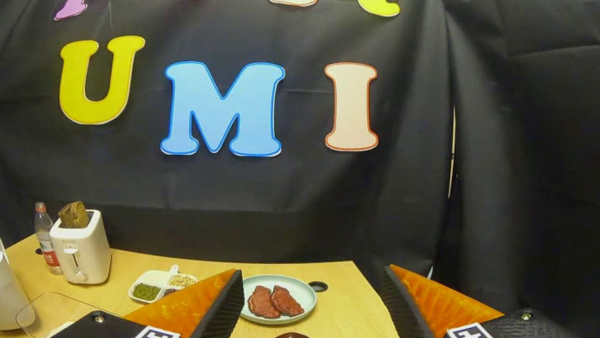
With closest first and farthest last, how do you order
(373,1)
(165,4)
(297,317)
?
(297,317)
(165,4)
(373,1)

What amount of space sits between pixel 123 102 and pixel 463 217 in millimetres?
1104

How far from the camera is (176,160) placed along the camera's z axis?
0.727m

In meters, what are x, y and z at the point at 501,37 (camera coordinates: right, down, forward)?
(0.638, -0.469, 0.580)

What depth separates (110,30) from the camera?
60.2cm

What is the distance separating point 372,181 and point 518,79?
0.588 m

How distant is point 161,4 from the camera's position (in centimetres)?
63.9

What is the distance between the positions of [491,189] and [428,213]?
9.25 inches

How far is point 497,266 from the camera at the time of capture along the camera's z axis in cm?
56.5

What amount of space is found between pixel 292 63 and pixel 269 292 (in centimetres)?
71.6

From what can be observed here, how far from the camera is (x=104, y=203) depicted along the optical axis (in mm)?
676

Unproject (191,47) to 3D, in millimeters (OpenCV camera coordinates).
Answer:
(-339, -416, 703)

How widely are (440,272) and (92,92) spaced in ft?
4.288

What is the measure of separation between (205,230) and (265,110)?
0.438 m

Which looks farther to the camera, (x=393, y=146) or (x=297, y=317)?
(x=393, y=146)

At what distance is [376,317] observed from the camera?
0.478m

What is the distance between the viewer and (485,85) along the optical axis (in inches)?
26.58

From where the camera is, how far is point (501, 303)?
1.684 feet

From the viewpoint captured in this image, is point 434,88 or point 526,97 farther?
point 434,88

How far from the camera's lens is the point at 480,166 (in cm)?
67.9

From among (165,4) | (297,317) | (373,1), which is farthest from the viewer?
(373,1)

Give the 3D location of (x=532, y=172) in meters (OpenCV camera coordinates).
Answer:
(0.610, 0.020, 0.516)
